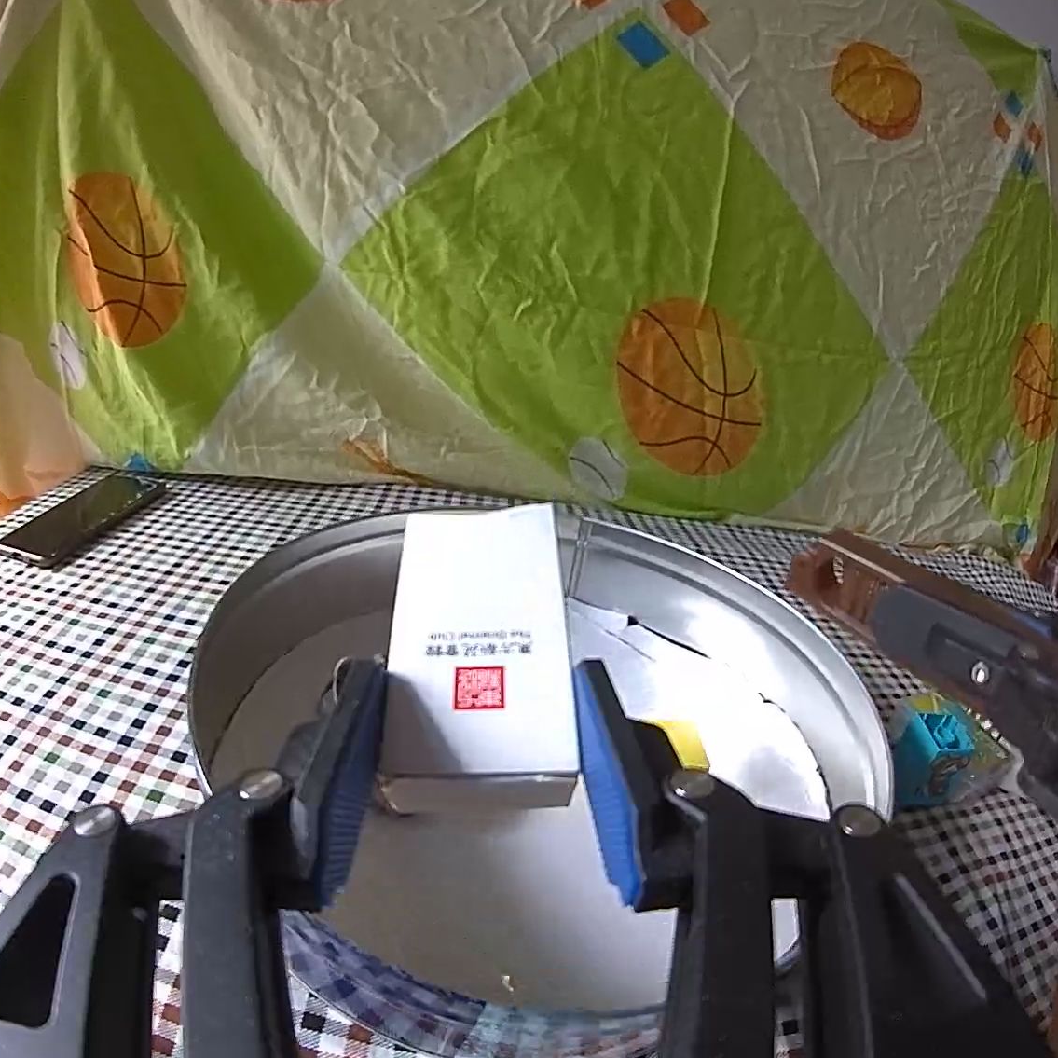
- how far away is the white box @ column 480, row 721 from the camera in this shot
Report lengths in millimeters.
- 112 millimeters.
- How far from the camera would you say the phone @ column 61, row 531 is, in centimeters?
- 35.0 centimeters.
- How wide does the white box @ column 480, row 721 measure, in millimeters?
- 40 millimeters.
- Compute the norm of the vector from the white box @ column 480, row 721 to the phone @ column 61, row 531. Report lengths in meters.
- 0.398 meters.
